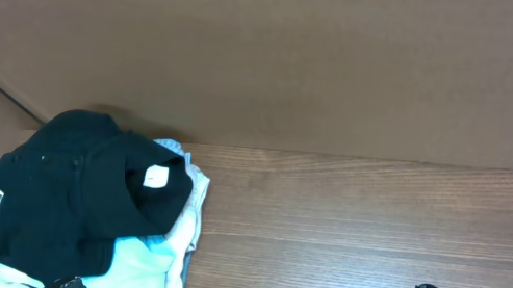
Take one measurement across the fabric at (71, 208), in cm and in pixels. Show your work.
Actual size ~ 20.7 cm
Opposite edges: (16, 269), (139, 135)
Size in pixels = sqrt((139 - 16)**2 + (269 - 135)**2) = 182 px
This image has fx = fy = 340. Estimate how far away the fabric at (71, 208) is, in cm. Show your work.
Depth = focal length * actual size / size in pixels = 340 * 20.7 / 182 = 38.7 cm
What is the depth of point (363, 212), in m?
0.553
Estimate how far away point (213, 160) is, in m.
0.614
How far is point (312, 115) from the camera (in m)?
0.493
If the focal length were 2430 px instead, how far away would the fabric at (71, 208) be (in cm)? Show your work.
Depth = focal length * actual size / size in pixels = 2430 * 20.7 / 182 = 276.4 cm
